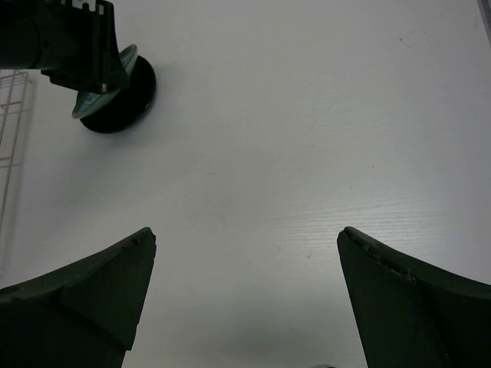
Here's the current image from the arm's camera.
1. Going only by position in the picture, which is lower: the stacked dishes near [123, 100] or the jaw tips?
the jaw tips
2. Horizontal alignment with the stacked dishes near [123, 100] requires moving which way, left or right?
left
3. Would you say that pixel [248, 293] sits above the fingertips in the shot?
no
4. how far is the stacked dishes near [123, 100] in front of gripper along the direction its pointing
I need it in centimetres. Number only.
35.8
